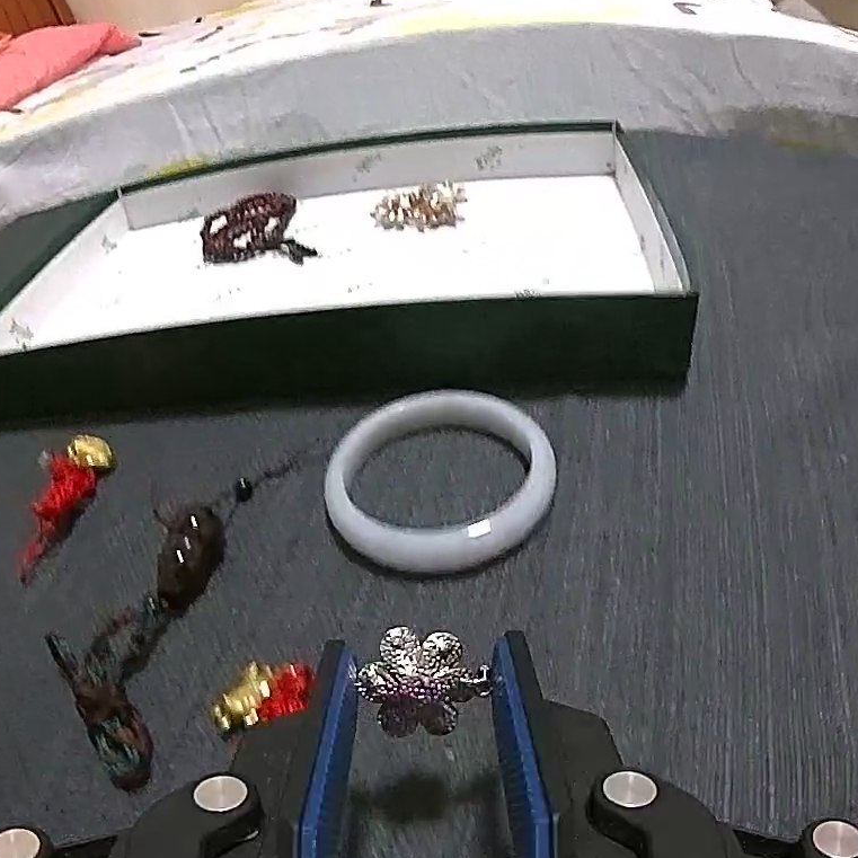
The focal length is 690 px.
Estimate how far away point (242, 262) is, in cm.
34.2
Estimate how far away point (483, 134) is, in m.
0.360
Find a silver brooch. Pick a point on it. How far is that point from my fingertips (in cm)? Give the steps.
Where the fingertips would meet: pixel (431, 680), depth ≈ 12.9 cm
Silver brooch: pixel (418, 682), depth ≈ 12.0 cm
Ahead = object depth - fingertip depth = 12.0 - 12.9 = -0.9 cm
Right of the fingertips ≈ -0.2 cm
Down from the fingertips ≈ -0.2 cm
Total distance = √(ahead² + right² + down²) = √((-0.9)² + (-0.2)² + (-0.2)²) = 0.9 cm
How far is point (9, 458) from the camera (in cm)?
25.5
